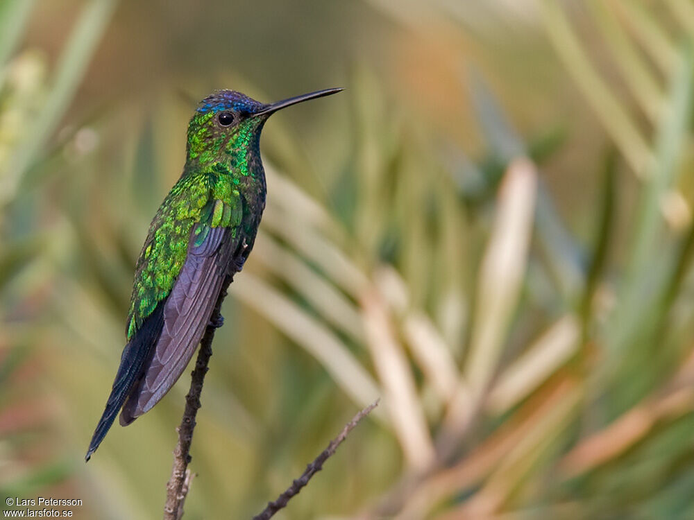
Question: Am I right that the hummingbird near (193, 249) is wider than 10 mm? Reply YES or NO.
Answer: YES

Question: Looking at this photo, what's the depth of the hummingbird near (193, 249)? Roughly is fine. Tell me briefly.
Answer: It's about 295 mm away.

